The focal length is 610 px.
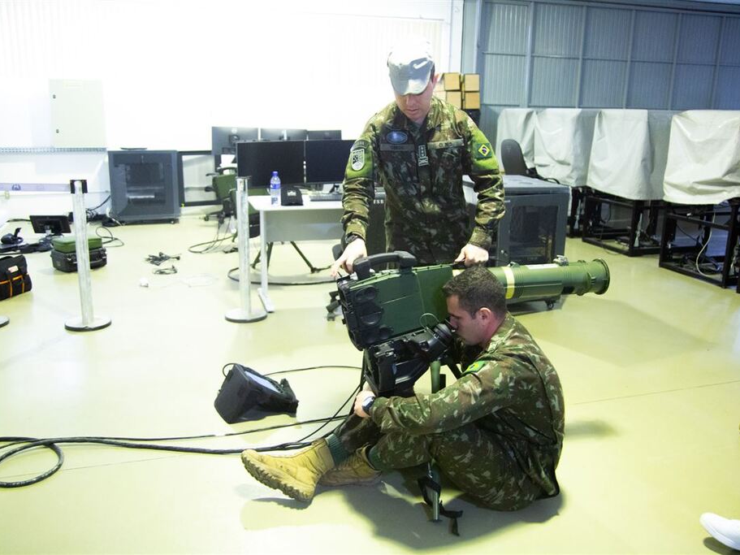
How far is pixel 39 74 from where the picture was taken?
6935 millimetres

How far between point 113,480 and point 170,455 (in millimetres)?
232

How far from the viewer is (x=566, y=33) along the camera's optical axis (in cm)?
855

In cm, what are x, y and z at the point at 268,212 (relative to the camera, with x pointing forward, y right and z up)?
(426, -71, 45)

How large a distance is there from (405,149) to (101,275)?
3424 mm

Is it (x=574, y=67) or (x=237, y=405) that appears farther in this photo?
(x=574, y=67)

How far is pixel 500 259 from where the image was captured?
13.8ft

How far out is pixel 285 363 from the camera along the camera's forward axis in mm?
3310

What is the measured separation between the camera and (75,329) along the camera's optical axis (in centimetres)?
373

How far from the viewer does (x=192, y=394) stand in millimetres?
2926

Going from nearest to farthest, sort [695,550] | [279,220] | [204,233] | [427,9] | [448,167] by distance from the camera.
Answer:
[695,550], [448,167], [279,220], [204,233], [427,9]

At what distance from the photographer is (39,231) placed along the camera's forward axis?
5162mm

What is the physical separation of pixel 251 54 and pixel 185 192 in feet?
6.27

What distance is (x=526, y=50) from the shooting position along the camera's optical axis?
843cm

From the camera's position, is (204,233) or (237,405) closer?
(237,405)

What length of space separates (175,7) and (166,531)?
6783 millimetres

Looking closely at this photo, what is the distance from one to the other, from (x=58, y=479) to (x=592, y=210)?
5.90 m

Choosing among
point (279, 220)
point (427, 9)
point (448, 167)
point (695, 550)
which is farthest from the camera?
point (427, 9)

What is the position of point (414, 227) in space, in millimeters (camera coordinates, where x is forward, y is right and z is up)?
(2710, 200, 221)

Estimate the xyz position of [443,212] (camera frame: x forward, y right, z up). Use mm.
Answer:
(2644, 319, 283)

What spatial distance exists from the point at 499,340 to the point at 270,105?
647 centimetres

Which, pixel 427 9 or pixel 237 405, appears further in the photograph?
pixel 427 9

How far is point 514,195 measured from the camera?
166 inches
